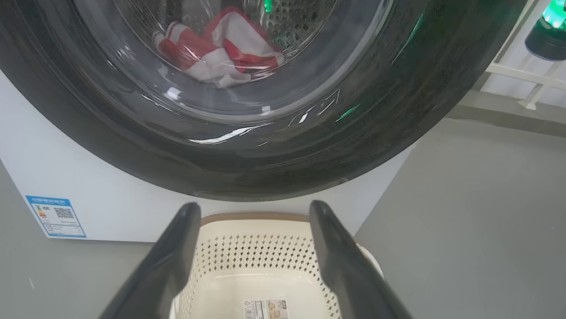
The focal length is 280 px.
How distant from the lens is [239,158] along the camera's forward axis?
33.9cm

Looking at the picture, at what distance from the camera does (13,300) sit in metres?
0.395

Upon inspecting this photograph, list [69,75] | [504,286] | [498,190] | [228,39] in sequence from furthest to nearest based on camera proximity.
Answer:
[498,190], [504,286], [228,39], [69,75]

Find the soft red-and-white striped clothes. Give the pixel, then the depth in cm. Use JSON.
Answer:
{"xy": [218, 53], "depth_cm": 38.7}

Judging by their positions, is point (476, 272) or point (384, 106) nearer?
point (384, 106)

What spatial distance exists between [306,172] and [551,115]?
1536mm

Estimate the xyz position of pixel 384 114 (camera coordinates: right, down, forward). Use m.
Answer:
(0.111, -0.049, 0.317)

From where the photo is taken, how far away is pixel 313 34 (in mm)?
362

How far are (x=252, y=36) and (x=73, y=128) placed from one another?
260 millimetres

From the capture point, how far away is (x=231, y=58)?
39.2 cm

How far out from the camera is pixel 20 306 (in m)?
0.392

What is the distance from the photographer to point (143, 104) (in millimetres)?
301

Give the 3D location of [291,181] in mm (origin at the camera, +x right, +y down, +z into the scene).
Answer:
(11, 29, 365)

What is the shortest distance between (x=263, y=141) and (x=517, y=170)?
1095 millimetres

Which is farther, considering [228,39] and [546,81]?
[546,81]

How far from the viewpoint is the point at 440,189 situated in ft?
2.833

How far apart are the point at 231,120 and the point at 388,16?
208mm

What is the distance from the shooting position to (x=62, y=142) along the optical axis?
1.100ft
